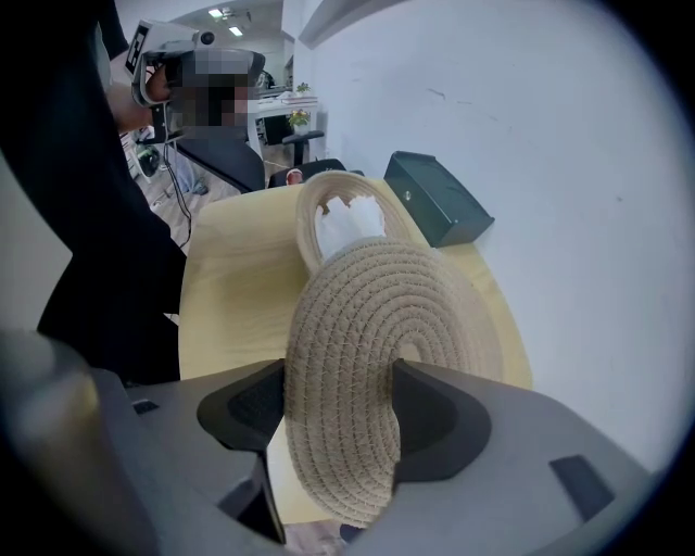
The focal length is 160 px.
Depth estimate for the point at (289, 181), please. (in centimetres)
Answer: 73.1 centimetres
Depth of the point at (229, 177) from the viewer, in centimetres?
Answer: 42.6 centimetres
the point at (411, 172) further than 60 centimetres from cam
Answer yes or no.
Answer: no
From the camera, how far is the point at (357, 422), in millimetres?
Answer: 76 millimetres
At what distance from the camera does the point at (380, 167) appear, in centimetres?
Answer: 60.0 centimetres
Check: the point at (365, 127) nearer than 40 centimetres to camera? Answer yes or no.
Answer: no
